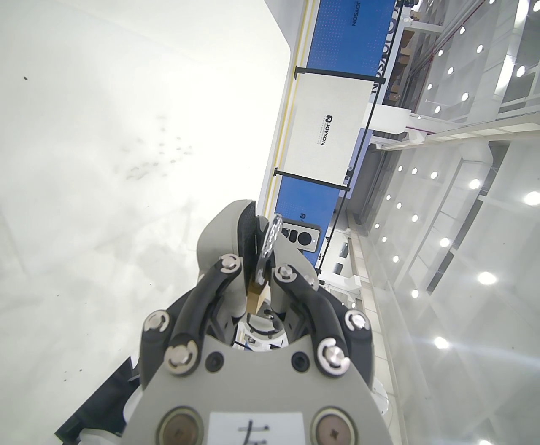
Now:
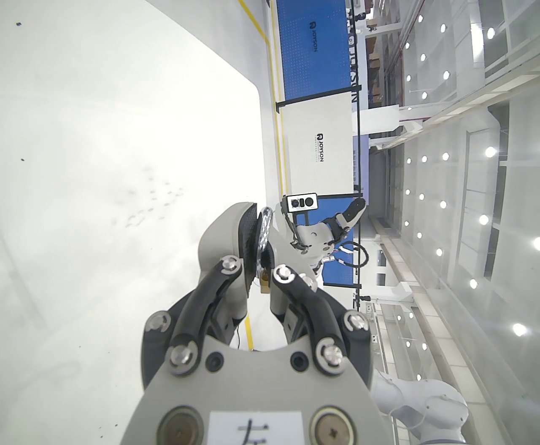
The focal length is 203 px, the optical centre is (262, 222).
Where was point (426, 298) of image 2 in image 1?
[371, 295]
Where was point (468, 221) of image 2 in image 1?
[430, 239]
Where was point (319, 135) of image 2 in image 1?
[329, 117]
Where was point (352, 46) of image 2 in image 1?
[390, 33]
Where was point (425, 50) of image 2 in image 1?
[454, 64]
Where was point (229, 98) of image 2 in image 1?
[261, 54]
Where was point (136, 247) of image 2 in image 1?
[133, 203]
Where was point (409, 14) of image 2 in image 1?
[453, 21]
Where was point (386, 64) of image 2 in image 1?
[414, 64]
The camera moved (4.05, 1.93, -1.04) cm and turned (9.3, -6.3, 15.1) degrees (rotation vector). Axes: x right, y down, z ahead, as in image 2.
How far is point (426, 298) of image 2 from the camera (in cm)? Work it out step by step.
In image 1: (371, 295)
Lens distortion: too large to triangulate
Depth by eye ≈ 499.7 cm
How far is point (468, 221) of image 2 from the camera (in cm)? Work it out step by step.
In image 1: (430, 239)
Lens distortion: too large to triangulate
Depth by eye ≈ 410.4 cm
